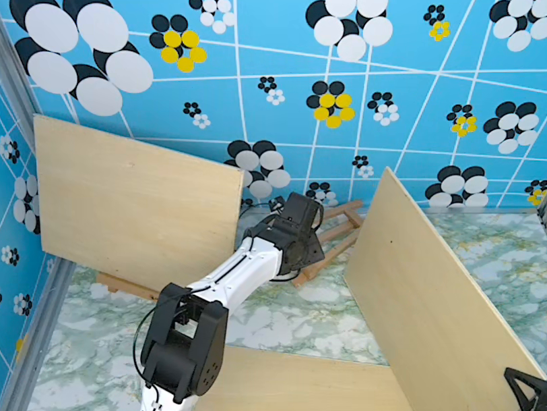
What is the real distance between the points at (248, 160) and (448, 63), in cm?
47.5
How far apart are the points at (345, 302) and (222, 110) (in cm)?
49.0
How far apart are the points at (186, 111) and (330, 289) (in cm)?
49.3
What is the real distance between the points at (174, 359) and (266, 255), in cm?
21.1
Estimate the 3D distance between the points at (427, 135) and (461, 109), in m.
0.089
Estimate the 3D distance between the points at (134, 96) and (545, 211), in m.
1.012
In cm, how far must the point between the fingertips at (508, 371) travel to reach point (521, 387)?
2.5
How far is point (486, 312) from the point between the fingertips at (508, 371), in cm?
8.3
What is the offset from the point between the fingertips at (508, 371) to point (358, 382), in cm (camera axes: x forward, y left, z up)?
26.9, 16.2, -8.3
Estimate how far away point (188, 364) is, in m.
0.625
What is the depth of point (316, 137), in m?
1.117
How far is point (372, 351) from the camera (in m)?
0.991
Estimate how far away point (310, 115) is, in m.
1.065
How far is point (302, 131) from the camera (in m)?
1.107
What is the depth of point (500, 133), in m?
1.103
